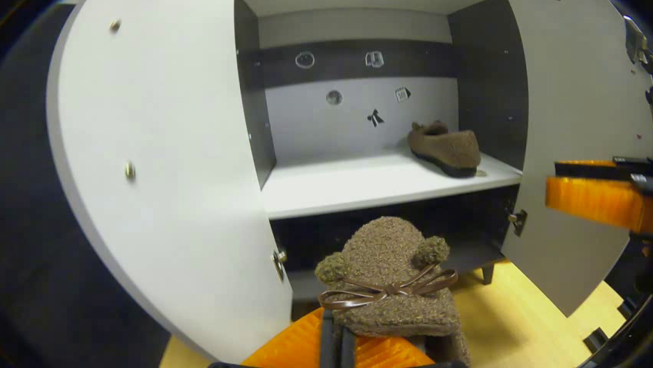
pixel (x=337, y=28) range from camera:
499 millimetres
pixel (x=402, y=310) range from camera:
96 millimetres
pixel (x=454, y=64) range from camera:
528 millimetres
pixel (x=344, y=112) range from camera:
597 millimetres
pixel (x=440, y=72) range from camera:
542 millimetres
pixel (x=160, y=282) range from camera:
111 millimetres
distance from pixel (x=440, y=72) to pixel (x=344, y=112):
291 millimetres
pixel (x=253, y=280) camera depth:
260 millimetres
